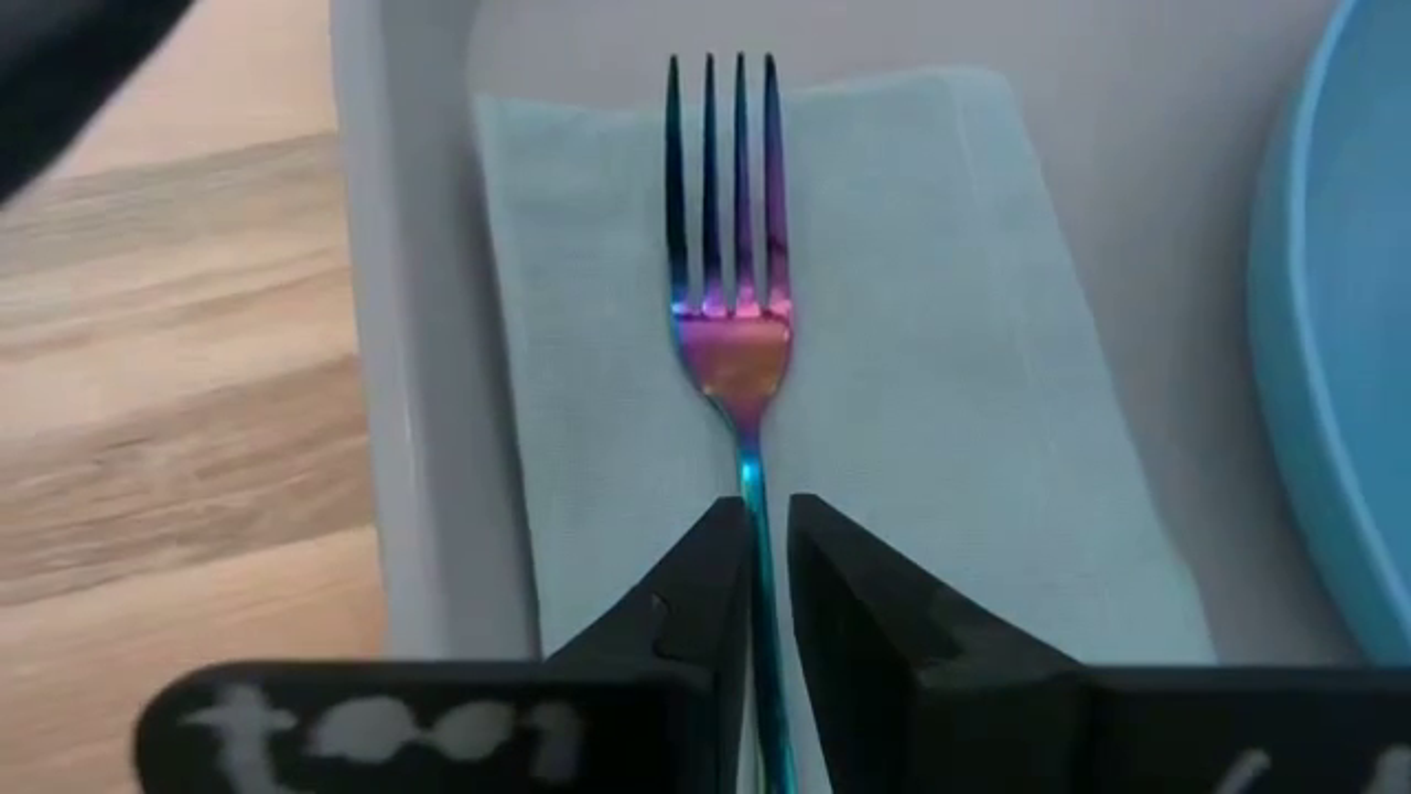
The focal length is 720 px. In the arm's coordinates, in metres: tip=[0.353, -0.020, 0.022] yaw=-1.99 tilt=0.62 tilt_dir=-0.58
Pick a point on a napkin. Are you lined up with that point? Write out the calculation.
Napkin: pixel (949, 426)
Where the gripper would land if it went straight down: (744, 543)
Gap right in the image ≈ 0.043 m
Gap up in the image ≈ 0.024 m
Image right, in the arm's axes = (cos(yaw), sin(yaw)) = (cos(-1.99), sin(-1.99)) = (-0.407, -0.913)
Image up, in the arm's axes = (-sin(yaw), cos(yaw)) = (0.913, -0.407)
Move = gap right × image right + gap up × image up = 0.043 × (-0.407, -0.913) + 0.024 × (0.913, -0.407) = (0.004, -0.049) m
Goal = tip + move = (0.353, -0.020) + (0.004, -0.049) = (0.357, -0.069) m
Distance to move = √(0.004² + (-0.049)²) = 0.049 m
Lined up (within 0.02 m)? 0.049 ≥ 0.02, so no
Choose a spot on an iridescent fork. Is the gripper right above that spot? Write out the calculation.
Iridescent fork: pixel (733, 329)
Where the gripper would land if it went straight down: (744, 543)
Gap right in the image ≈ -0.003 m
Gap up in the image ≈ 0.040 m
Image right, in the arm's axes = (cos(yaw), sin(yaw)) = (cos(-1.99), sin(-1.99)) = (-0.407, -0.913)
Image up, in the arm's axes = (-sin(yaw), cos(yaw)) = (0.913, -0.407)
Move = gap right × image right + gap up × image up = -0.003 × (-0.407, -0.913) + 0.040 × (0.913, -0.407) = (0.038, -0.014) m
Goal = tip + move = (0.353, -0.020) + (0.038, -0.014) = (0.391, -0.034) m
Distance to move = √(0.038² + (-0.014)²) = 0.040 m
Lined up (within 0.02 m)? 0.040 ≥ 0.02, so no
